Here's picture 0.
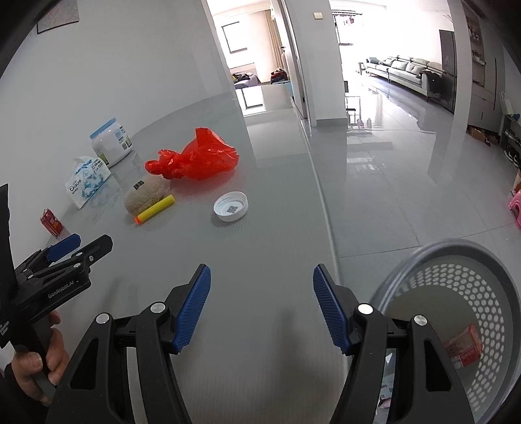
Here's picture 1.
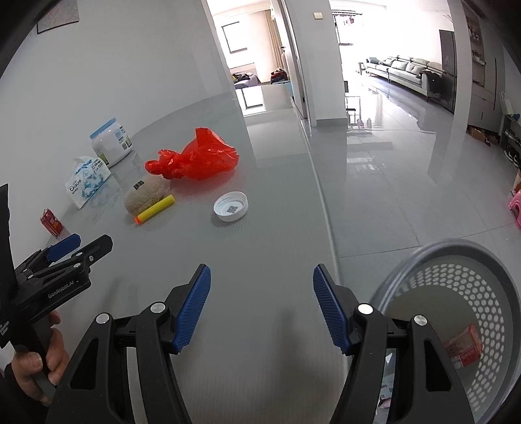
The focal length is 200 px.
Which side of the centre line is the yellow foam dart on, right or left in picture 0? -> left
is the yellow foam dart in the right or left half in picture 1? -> left
